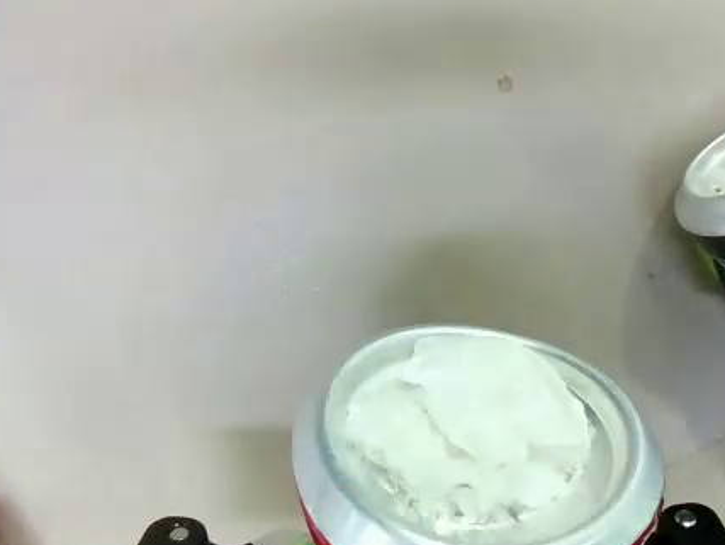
the red can seen at [474, 484]–the spot at [128, 87] distance (m) ... 0.120
depth order the spot at [354, 267] vs the red can seen at [474, 484] - farther ... spot at [354, 267]
the spot at [128, 87] depth estimate (m) ... 0.140
lens-to-spot at [202, 511] distance (m) ... 0.162
